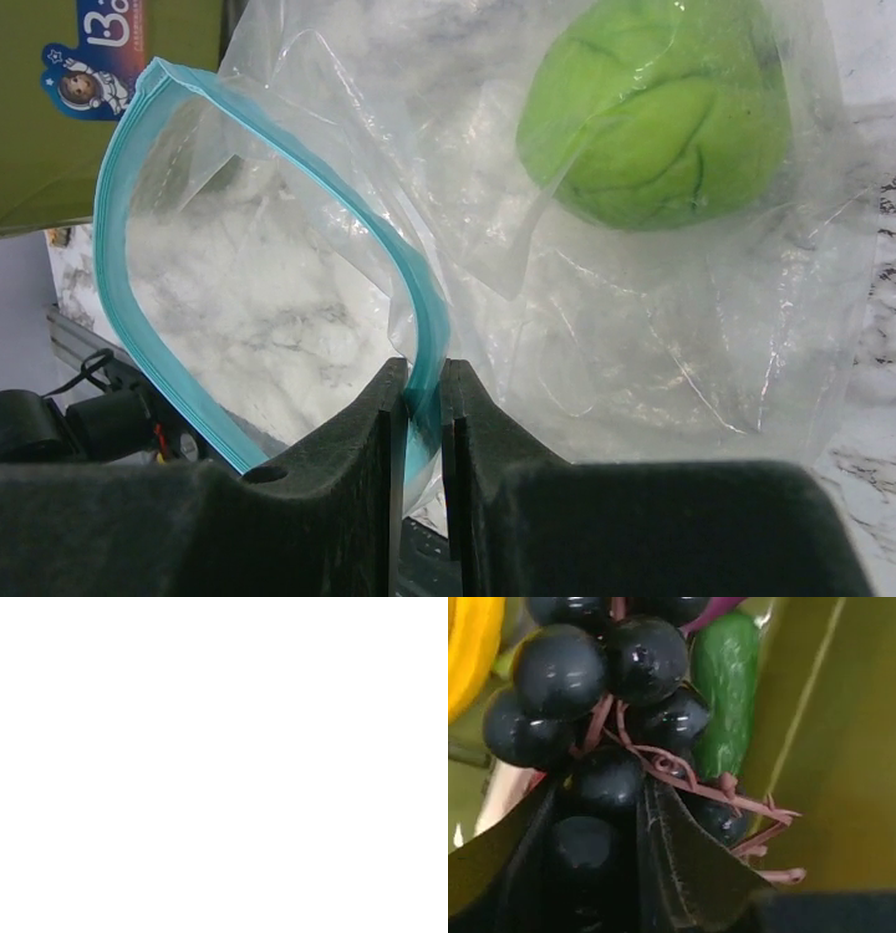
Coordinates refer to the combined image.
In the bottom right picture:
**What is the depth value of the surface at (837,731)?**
22.9 centimetres.

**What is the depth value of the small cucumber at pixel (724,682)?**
25.1 centimetres.

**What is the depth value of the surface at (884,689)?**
21.2 centimetres.

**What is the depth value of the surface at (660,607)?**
13.0 centimetres.

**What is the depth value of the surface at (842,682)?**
23.2 centimetres.

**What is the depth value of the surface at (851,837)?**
21.2 centimetres.

